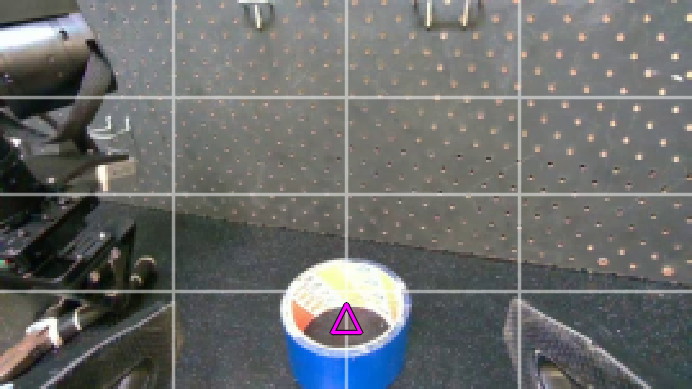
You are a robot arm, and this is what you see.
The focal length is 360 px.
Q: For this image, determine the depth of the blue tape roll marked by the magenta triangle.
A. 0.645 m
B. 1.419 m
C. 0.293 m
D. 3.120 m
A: C
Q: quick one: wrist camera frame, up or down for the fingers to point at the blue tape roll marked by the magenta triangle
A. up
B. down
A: B
